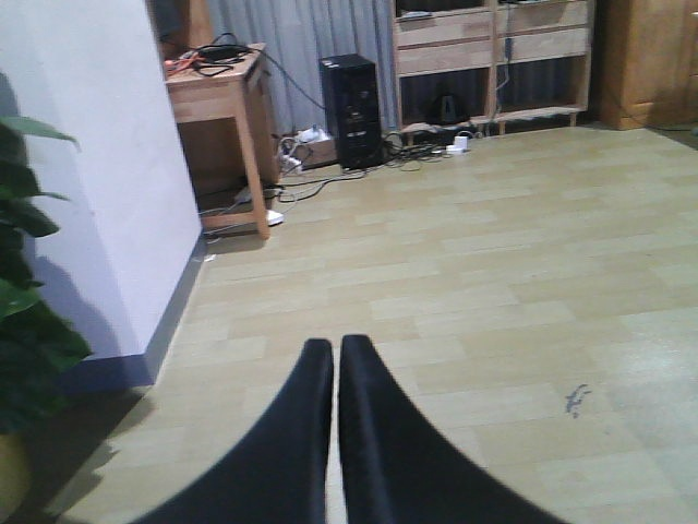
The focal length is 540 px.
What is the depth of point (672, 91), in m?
3.236
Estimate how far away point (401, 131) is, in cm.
348.2
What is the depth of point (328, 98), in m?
3.179
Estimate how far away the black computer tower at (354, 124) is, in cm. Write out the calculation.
Actual size ≈ 67.1 cm
Edge pixels: (346, 54), (359, 168)
Apparent size = √((359 - 346)² + (168 - 54)²) = 115 px
Distance = focal length × actual size / apparent size = 540 × 67.1 / 115 = 315.1 cm
